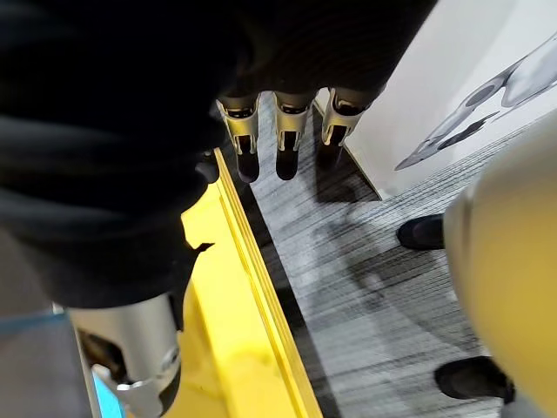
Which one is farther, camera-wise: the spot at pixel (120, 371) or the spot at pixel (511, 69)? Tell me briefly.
The spot at pixel (511, 69), by depth.
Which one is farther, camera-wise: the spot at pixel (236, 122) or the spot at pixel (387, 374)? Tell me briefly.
The spot at pixel (387, 374), by depth.
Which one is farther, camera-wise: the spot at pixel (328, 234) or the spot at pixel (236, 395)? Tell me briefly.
The spot at pixel (328, 234), by depth.
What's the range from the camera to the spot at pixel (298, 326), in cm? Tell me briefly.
Roughly 61.8 centimeters.
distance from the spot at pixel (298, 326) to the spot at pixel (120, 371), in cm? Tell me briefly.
59.6 centimeters or so.
